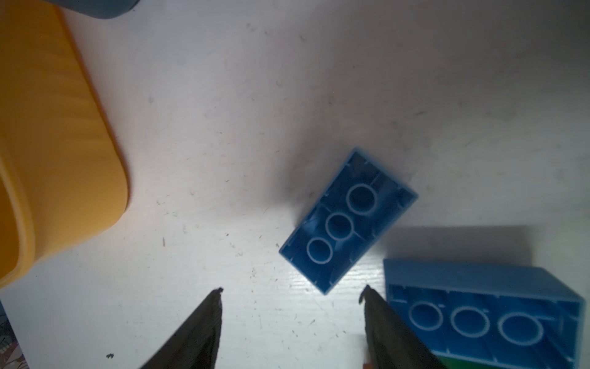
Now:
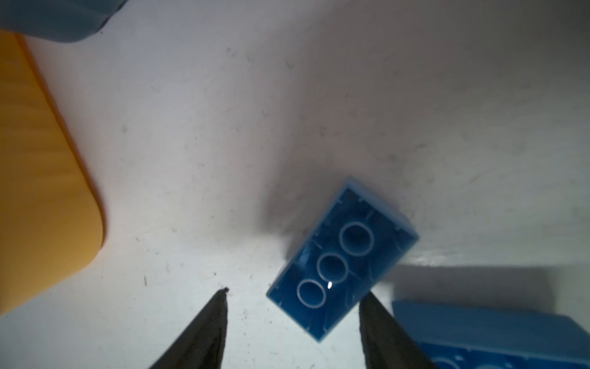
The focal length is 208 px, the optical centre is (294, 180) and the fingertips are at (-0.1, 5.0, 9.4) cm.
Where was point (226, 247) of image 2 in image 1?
[239, 210]
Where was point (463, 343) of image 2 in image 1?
[444, 286]
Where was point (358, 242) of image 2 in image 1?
[363, 202]
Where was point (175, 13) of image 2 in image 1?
out of view
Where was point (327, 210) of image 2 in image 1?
[336, 173]
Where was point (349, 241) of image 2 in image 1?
[355, 201]
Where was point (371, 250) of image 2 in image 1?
[375, 209]
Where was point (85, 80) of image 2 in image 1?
[117, 54]
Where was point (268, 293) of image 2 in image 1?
[281, 250]
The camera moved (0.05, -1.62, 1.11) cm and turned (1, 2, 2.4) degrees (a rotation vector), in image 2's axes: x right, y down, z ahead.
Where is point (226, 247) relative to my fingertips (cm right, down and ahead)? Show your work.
Same point in image 1: (239, 210)
Lens distortion: small
Without the rotation = (239, 210) rotated by (-1, -2, -2.4) degrees = (232, 216)
Shift in y = 216 - 247 = -31 px
Pixels from centre = 216 - 180 = 36 px
Depth = (focal length * move down - pixels from centre * move ahead) / shift = (208 * (-1.62) - 36 * 1.11) / (-31) = (-336.96 - 39.96) / (-31) = -376.92 / (-31) = 12.2 cm
Right of the camera: about -4.0 cm
Down from the camera: about 3.7 cm
From the fingertips = (right, down, depth) - fingertips = (-4.0, 3.7, 12.2) - (-0.1, 5.0, 9.4) = (-3.9, -1.3, 2.8) cm
Would the fingertips close on that exact spot? no
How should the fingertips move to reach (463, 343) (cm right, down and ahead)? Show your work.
Same point in image 1: (444, 286)
Lens distortion: small
Without the rotation = (444, 286) rotated by (-1, -2, -2.4) degrees = (439, 282)
Shift in y = 282 - 343 = -61 px
Pixels from centre = 282 - 180 = 102 px
Depth = (focal length * move down - pixels from centre * move ahead) / shift = (208 * (-1.62) - 102 * 1.11) / (-61) = (-336.96 - 113.22) / (-61) = -450.18 / (-61) = 7.4 cm
Right of the camera: about 6.1 cm
Down from the camera: about 5.5 cm
From the fingertips = (right, down, depth) - fingertips = (6.1, 5.5, 7.4) - (-0.1, 5.0, 9.4) = (6.2, 0.5, -2.0) cm
Would the fingertips close on that exact spot? no
